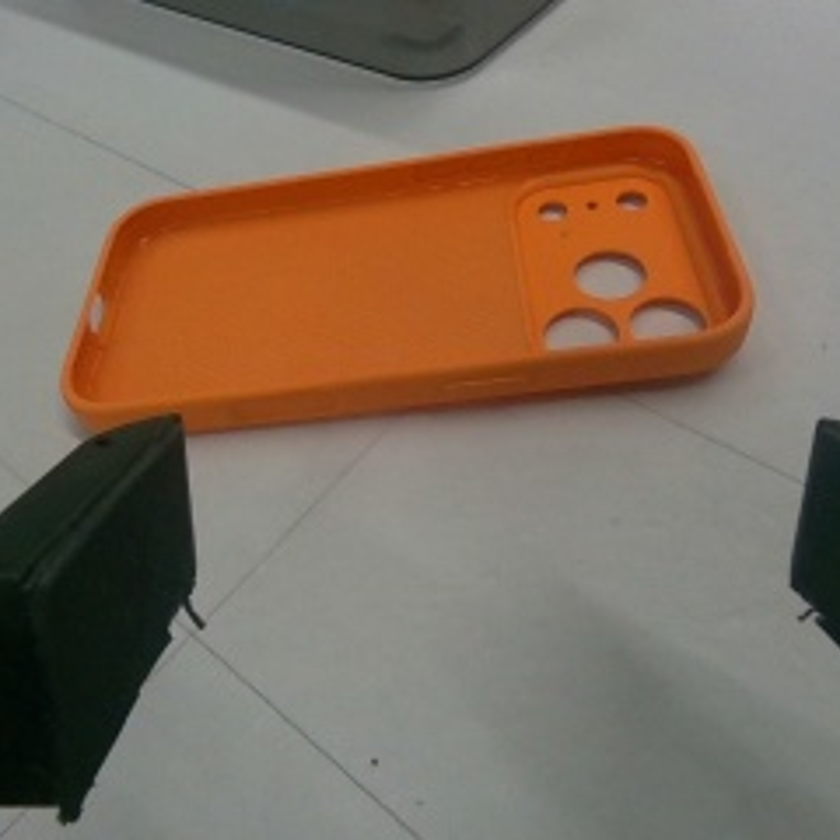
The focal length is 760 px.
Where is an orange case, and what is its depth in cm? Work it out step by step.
Pixel: (379, 288)
Edge pixels: (77, 321), (734, 243)
Span in the image = sqrt((734 - 77)**2 + (321 - 243)**2) = 662 px
True span ~ 15.5 cm
Distance from the camera = focal length * true span / span in the image = 760 * 15.5 / 662 = 17.8 cm
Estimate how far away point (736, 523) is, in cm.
14.4
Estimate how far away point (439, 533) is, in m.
0.150
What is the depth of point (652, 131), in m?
0.194
